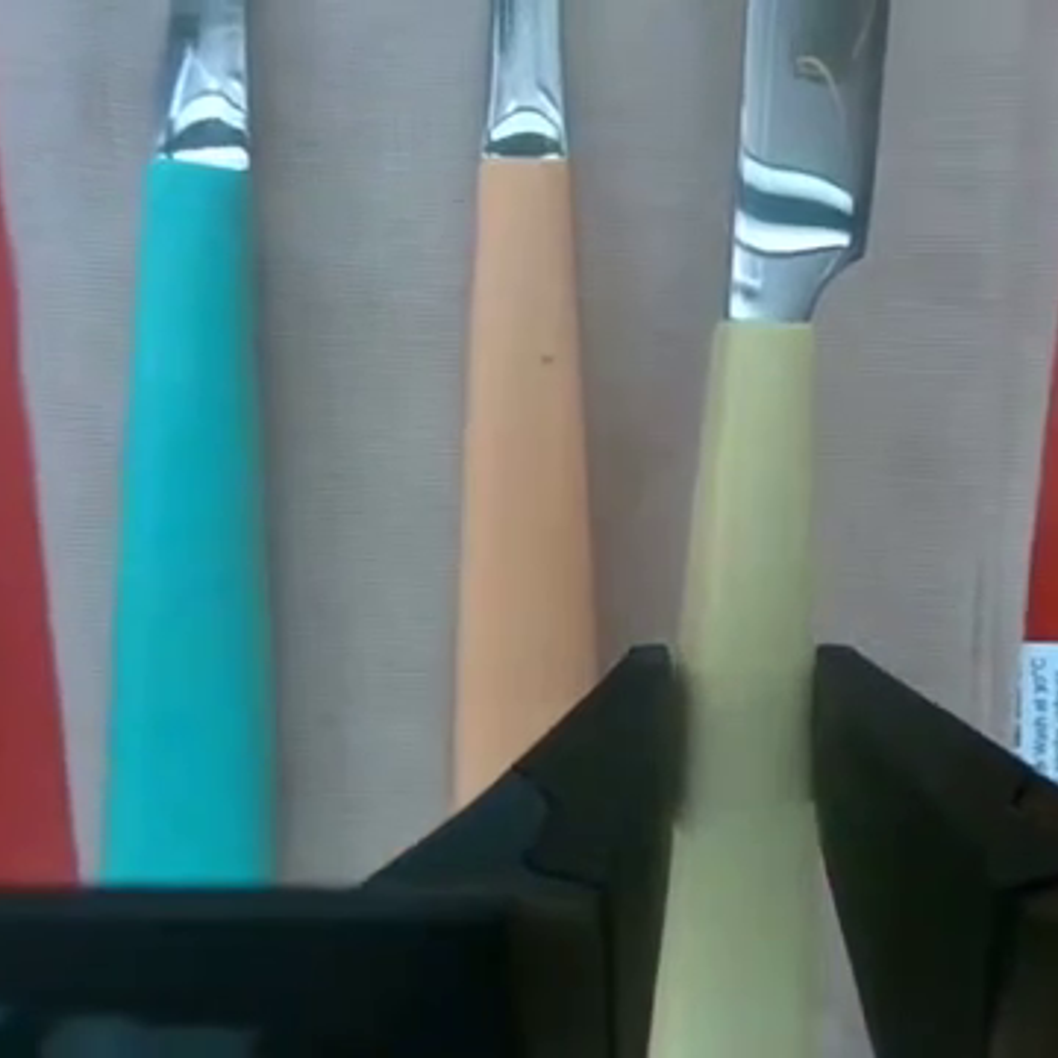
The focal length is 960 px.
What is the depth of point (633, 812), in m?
0.067
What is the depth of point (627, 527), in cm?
11.9
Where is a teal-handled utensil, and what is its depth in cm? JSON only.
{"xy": [195, 471], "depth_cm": 10.7}
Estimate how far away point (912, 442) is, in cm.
11.9
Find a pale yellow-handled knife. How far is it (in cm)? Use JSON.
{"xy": [747, 412], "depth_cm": 10.8}
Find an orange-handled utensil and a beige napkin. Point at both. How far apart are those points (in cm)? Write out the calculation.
Orange-handled utensil: pixel (527, 442), depth ≈ 11.1 cm
Beige napkin: pixel (360, 383), depth ≈ 11.2 cm
Offset in the image plane ≈ 2.1 cm
Depth offset = 11.2 − 11.1 = 0.1 cm
Straight-line distance = √(offset in the image plane² + depth offset²) = √(2.1² + 0.1²) = 2.1 cm
